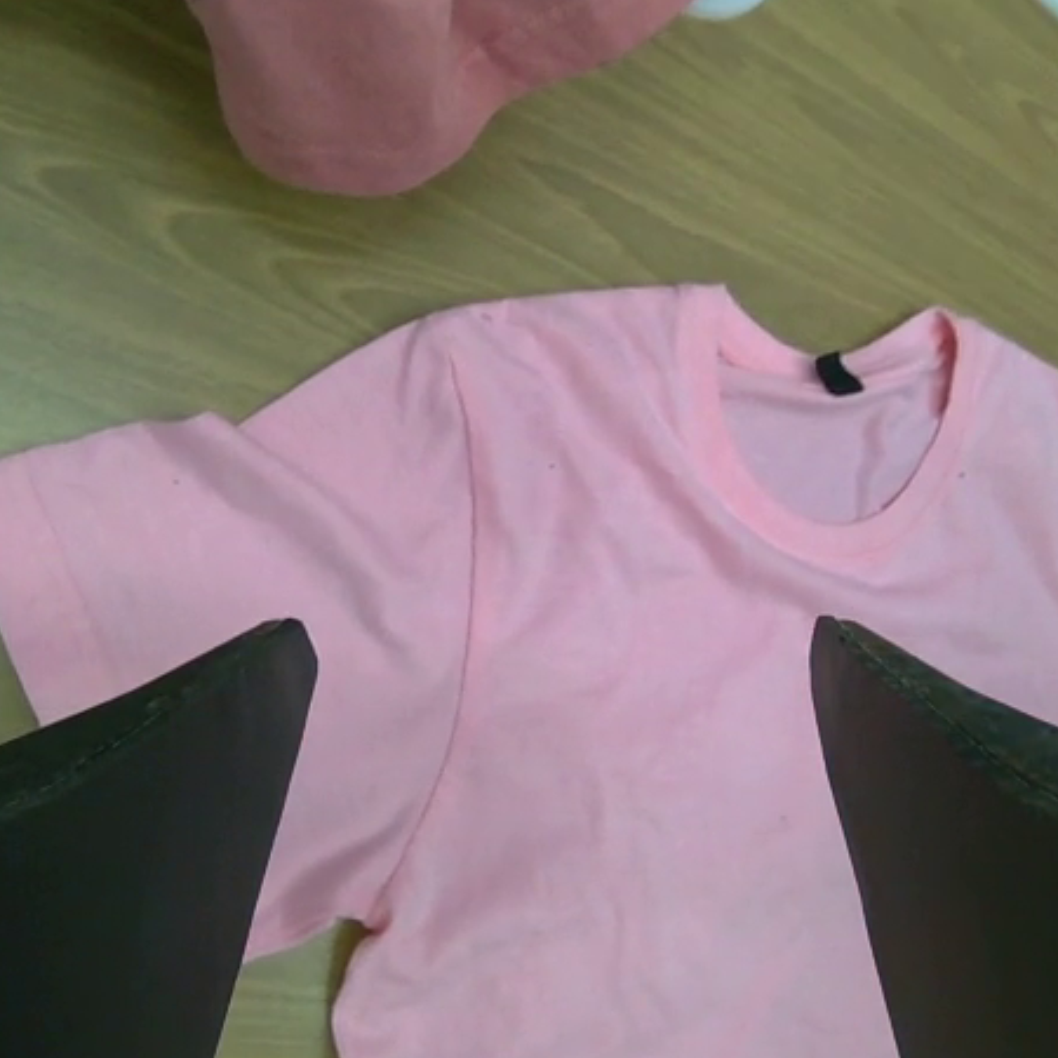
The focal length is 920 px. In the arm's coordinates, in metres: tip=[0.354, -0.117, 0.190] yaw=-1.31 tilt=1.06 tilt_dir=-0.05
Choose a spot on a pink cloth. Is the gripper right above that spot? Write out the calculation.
Pink cloth: at (363, 71)
Spot straight below the gripper: (326, 631)
Offset right in the image ≈ -0.014 m, after correcting for the viewing angle (in raw pixels, the point is right of the landing spot)
Offset up in the image ≈ 0.138 m
Image right, in the arm's axes = (cos(yaw), sin(yaw)) = (cos(-1.31), sin(-1.31)) = (0.258, -0.966)
Image up, in the arm's axes = (-sin(yaw), cos(yaw)) = (0.966, 0.258)
Move = offset right · image right + offset up · image up = -0.014 · (0.258, -0.966) + 0.138 · (0.966, 0.258) = (0.130, 0.049) m
Target = tip + move = (0.354, -0.117) + (0.130, 0.049) = (0.484, -0.068) m
Length of the move = √(0.130² + 0.049²) = 0.139 m
Lined up (within 0.02 m)? 0.139 ≥ 0.02, so no
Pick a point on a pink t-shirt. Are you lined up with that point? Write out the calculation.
Pink t-shirt: at (560, 525)
Spot straight below the gripper: (326, 631)
Offset right in the image ≈ 0.086 m
Offset up in the image ≈ 0.038 m
Image right, in the arm's axes = (cos(yaw), sin(yaw)) = (cos(-1.31), sin(-1.31)) = (0.258, -0.966)
Image up, in the arm's axes = (-sin(yaw), cos(yaw)) = (0.966, 0.258)
Move = offset right · image right + offset up · image up = 0.086 · (0.258, -0.966) + 0.038 · (0.966, 0.258) = (0.059, -0.073) m
Target = tip + move = (0.354, -0.117) + (0.059, -0.073) = (0.413, -0.190) m
Length of the move = √(0.059² + (-0.073)²) = 0.094 m
Lined up (within 0.02 m)? 0.094 ≥ 0.02, so no
